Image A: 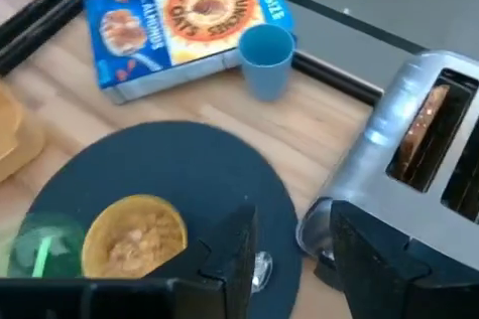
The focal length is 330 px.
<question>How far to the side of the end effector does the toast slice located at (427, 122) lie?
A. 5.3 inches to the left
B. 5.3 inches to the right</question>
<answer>B. 5.3 inches to the right</answer>
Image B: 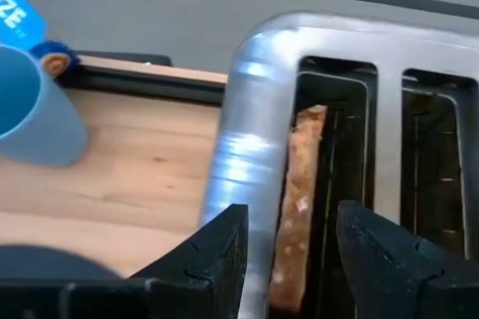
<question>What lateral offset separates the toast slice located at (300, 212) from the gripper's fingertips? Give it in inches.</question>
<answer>0.1 inches to the right</answer>
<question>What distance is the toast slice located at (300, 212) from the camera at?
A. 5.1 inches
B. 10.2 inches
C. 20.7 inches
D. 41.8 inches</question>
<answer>A. 5.1 inches</answer>
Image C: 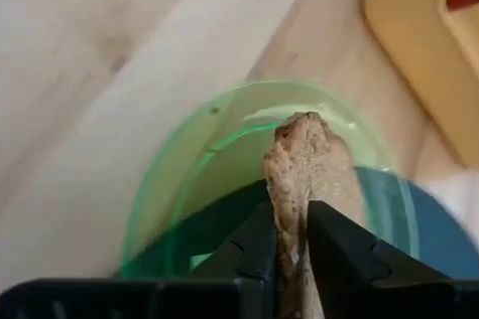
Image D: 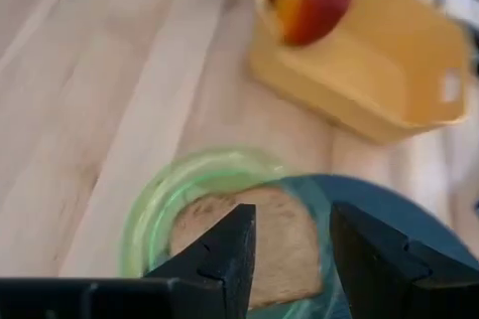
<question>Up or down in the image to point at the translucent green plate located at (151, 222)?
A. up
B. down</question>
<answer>B. down</answer>
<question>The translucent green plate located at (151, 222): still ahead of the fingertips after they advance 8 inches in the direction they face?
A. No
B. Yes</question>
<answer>A. No</answer>
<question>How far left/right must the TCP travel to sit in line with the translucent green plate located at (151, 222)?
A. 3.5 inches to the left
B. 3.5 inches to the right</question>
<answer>A. 3.5 inches to the left</answer>
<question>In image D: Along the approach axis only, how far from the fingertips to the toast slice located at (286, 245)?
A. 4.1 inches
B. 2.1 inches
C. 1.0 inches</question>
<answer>A. 4.1 inches</answer>
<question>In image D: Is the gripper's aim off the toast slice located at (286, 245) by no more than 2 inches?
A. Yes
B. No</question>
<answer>B. No</answer>
